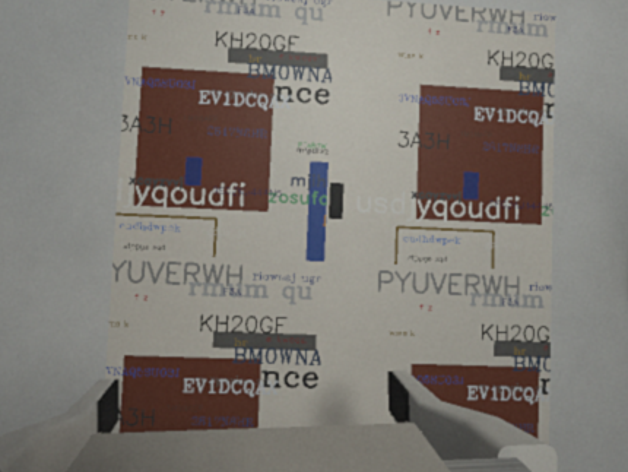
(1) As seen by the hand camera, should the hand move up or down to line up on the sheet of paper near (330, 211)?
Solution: Up, in the camera frame.
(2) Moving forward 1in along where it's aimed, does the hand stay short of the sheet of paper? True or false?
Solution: True
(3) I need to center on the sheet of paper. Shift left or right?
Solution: Looks like right.
